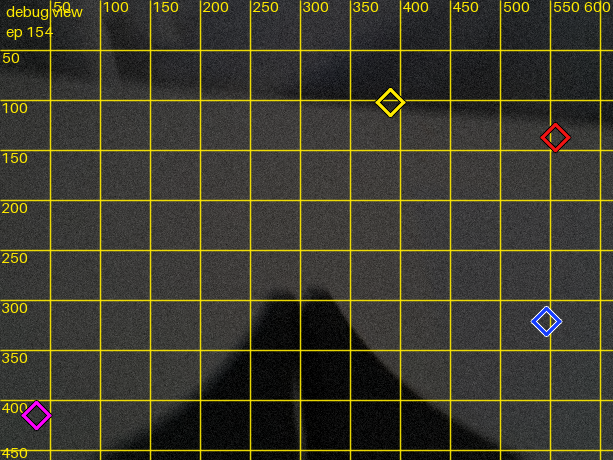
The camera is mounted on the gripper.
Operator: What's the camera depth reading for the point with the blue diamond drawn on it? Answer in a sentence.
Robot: The camera is separated from the point with the blue diamond drawn on it by 41.0 cm.
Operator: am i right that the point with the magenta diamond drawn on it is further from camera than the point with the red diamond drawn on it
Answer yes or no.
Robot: no
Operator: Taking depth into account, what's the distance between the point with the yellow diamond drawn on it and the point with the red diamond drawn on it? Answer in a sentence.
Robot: The point with the yellow diamond drawn on it and the point with the red diamond drawn on it are 28.3 cm apart.
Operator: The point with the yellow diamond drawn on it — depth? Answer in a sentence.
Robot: The depth of the point with the yellow diamond drawn on it is 88.6 cm.
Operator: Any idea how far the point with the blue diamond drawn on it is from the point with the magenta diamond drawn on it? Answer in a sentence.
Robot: Between the point with the blue diamond drawn on it and the point with the magenta diamond drawn on it, the distance is 33.9 cm.
